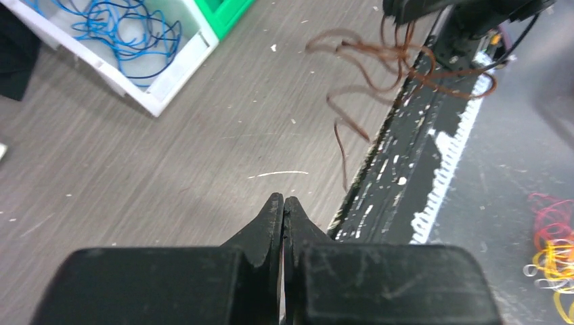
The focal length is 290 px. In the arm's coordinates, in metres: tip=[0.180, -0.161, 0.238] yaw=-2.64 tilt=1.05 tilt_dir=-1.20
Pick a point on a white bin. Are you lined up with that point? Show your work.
White bin: pixel (51, 27)
Going straight down, the gripper lands at: (244, 207)
Offset right in the picture ≈ -0.190 m
Offset up in the picture ≈ 0.161 m
Picture right, in the arm's axes = (cos(yaw), sin(yaw)) = (cos(-2.64), sin(-2.64)) = (-0.877, -0.481)
Picture up, in the arm's axes = (-sin(yaw), cos(yaw)) = (0.481, -0.877)
Move = offset right × picture right + offset up × picture up = -0.190 × (-0.877, -0.481) + 0.161 × (0.481, -0.877) = (0.244, -0.050) m
Target = tip + move = (0.180, -0.161) + (0.244, -0.050) = (0.424, -0.211) m
Length of the move = √(0.244² + (-0.050)²) = 0.249 m
Lined up (within 0.02 m)? 0.249 ≥ 0.02, so no
